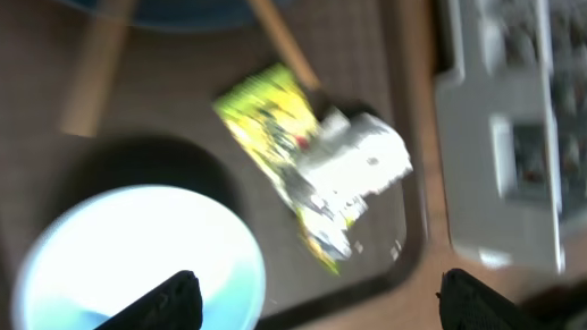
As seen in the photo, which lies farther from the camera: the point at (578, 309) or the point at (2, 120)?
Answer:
Out of the point at (578, 309) and the point at (2, 120), the one further from the camera is the point at (578, 309).
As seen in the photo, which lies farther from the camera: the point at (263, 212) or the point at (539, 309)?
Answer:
Out of the point at (263, 212) and the point at (539, 309), the one further from the camera is the point at (539, 309).
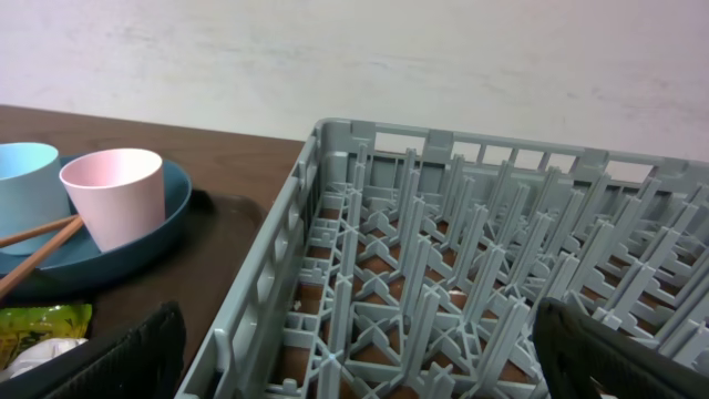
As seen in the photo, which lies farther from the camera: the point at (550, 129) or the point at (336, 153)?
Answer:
Out of the point at (550, 129) and the point at (336, 153), the one further from the camera is the point at (550, 129).
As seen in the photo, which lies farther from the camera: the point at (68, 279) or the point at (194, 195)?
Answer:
Out of the point at (68, 279) and the point at (194, 195), the one further from the camera is the point at (194, 195).
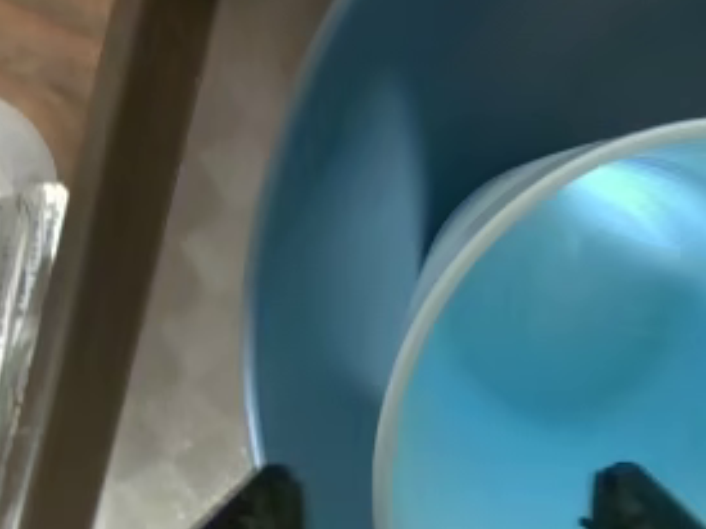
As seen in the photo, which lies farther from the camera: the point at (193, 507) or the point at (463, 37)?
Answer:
Out of the point at (193, 507) and the point at (463, 37), the one further from the camera is the point at (193, 507).
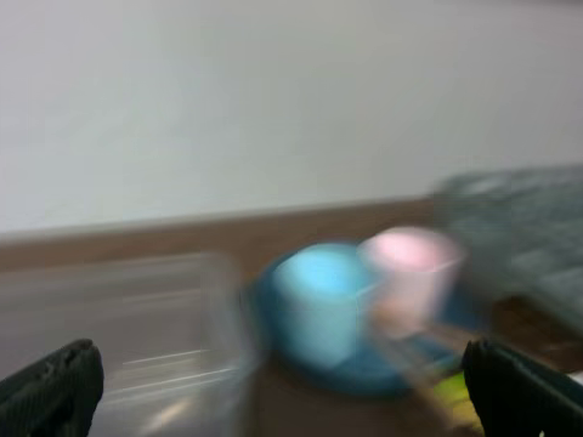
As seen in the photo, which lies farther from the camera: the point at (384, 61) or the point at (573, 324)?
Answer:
Out of the point at (384, 61) and the point at (573, 324), the one further from the camera is the point at (384, 61).
